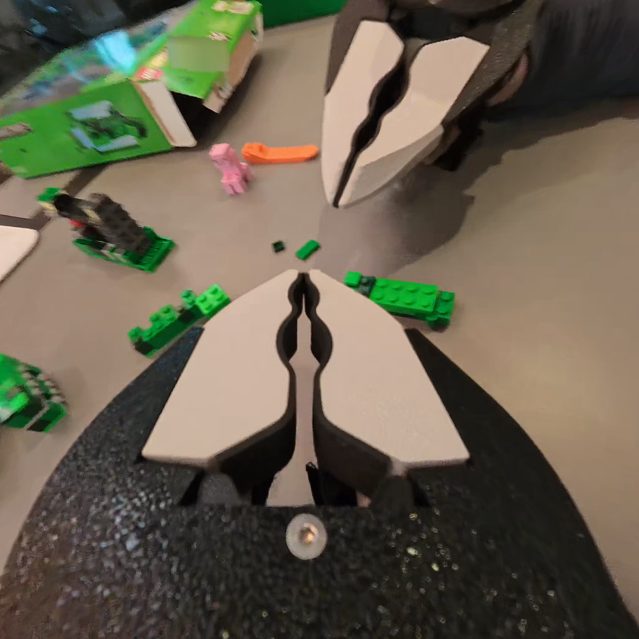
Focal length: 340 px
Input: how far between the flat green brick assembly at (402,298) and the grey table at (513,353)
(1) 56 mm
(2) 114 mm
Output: (1)
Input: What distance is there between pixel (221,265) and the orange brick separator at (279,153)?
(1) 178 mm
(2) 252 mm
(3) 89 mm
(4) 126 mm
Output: (4)
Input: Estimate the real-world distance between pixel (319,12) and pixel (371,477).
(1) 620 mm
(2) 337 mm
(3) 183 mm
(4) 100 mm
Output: (1)
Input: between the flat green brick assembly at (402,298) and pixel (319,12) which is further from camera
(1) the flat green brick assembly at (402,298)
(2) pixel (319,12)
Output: (2)
